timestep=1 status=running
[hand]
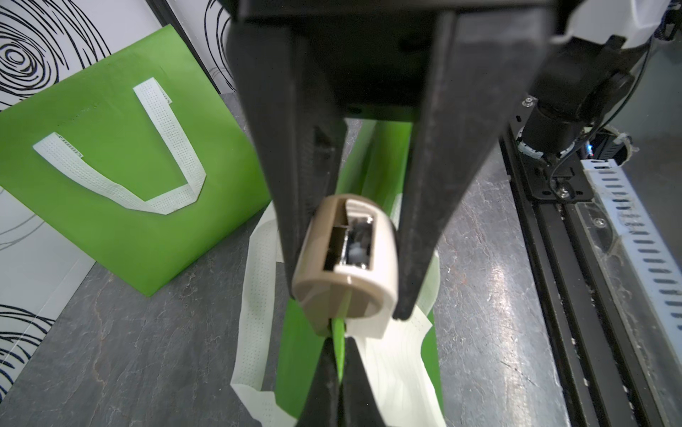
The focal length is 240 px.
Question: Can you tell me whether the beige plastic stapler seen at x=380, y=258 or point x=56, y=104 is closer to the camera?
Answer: The beige plastic stapler seen at x=380, y=258 sits closer.

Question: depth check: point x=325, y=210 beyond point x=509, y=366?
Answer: no

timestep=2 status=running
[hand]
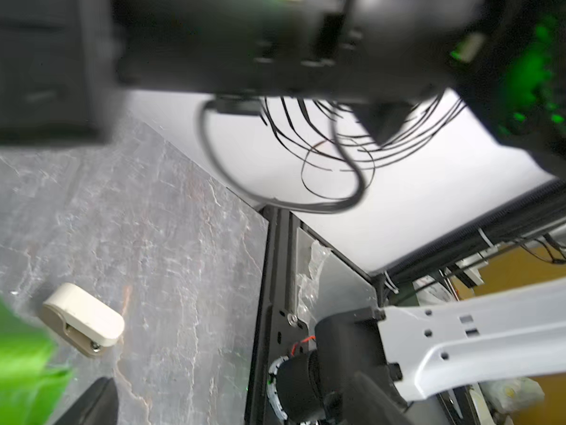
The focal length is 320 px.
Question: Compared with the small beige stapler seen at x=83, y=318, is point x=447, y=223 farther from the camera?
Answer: yes

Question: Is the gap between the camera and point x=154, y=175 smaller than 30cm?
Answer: no

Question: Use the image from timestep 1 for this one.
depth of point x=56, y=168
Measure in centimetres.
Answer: About 26.4cm from the camera.

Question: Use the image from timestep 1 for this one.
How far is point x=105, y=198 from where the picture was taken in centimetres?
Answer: Depth: 28.9cm.

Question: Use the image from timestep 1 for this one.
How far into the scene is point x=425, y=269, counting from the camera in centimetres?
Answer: Close to 7.2cm.

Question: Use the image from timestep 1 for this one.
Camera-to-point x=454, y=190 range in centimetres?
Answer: Maybe 6.1cm.

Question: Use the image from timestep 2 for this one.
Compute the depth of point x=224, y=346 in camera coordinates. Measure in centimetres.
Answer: The depth is 36.2cm.

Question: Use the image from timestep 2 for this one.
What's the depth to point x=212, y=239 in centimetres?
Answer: Roughly 43.1cm.

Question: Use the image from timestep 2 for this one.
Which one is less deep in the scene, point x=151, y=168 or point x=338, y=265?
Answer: Point x=151, y=168, it seems.

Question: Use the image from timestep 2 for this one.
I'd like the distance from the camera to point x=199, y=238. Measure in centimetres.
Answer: Somewhere near 41.3cm.

